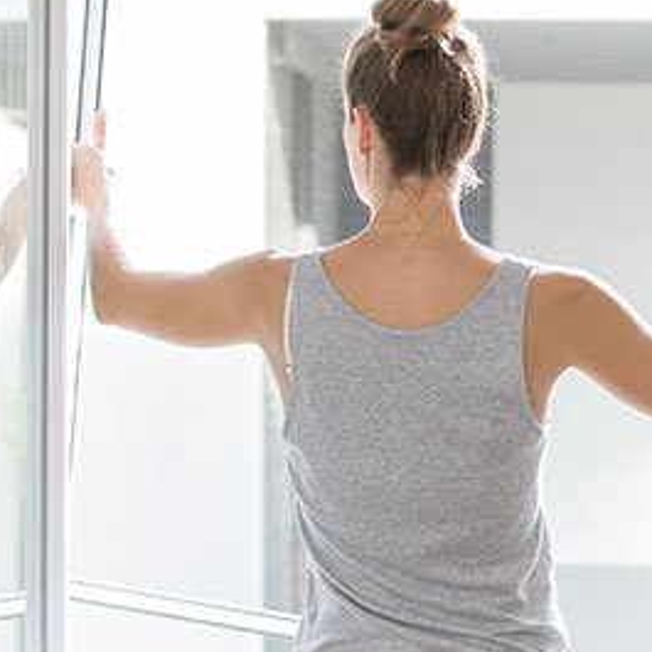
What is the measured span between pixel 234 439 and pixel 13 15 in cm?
73

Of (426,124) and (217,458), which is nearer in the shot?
(426,124)

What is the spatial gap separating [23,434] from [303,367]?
0.56m

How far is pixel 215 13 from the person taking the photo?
3013 millimetres

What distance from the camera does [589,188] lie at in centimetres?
288

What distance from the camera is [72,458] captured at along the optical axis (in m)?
3.02

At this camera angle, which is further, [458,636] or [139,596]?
[139,596]

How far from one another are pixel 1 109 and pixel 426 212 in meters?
0.64

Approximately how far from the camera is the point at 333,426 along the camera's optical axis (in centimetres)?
233

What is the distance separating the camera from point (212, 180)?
9.88 ft

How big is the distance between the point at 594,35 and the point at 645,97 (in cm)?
12

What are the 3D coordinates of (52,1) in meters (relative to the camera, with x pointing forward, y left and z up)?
(2.77, 0.37, 0.45)

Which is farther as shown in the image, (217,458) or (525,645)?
(217,458)

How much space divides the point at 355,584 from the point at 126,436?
2.51 feet

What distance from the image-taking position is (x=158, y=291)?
2.63 meters

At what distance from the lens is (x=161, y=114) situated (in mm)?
3013

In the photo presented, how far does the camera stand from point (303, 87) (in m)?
2.97

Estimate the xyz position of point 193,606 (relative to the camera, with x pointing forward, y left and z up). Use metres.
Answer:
(3.03, 0.20, -0.42)

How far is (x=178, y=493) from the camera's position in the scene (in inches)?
120

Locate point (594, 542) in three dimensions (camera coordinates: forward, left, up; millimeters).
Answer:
(2939, -398, -322)

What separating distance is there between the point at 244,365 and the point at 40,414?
38 cm
